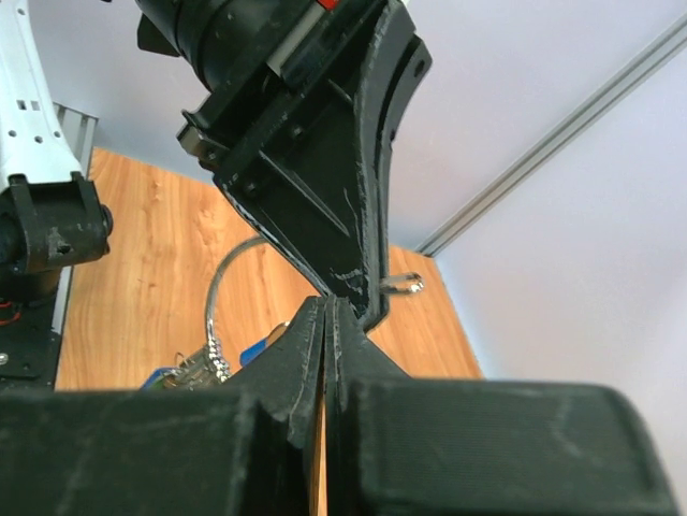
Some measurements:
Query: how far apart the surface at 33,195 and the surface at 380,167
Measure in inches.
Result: 12.2 inches
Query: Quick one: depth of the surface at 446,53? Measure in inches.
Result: 27.6 inches
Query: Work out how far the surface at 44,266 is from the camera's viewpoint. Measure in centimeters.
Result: 36.0 centimeters
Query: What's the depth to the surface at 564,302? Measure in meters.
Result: 0.821 meters
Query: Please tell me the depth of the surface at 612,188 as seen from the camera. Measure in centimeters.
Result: 80.1 centimeters
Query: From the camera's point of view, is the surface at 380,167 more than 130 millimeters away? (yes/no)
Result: yes
